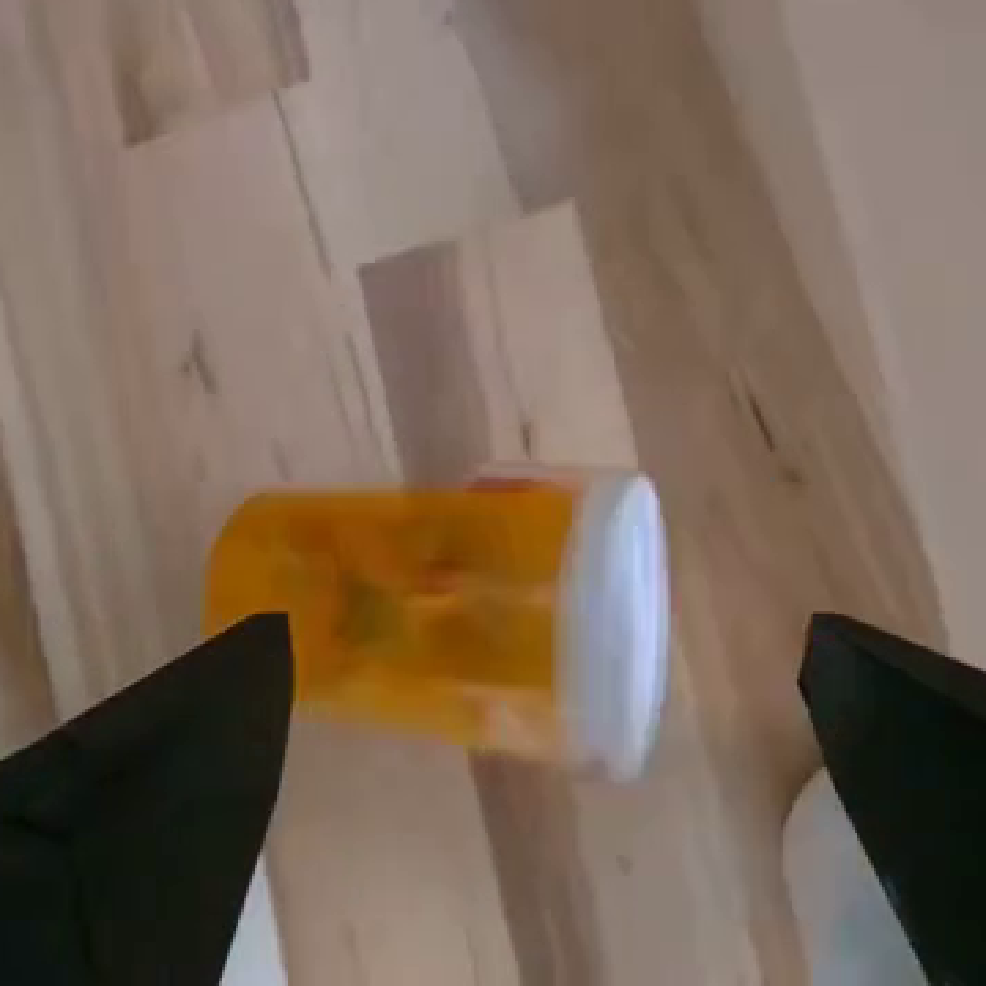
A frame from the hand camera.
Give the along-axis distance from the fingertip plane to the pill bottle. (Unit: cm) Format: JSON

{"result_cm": 2.3}

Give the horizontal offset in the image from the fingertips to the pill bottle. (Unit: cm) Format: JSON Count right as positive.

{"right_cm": -1.6}

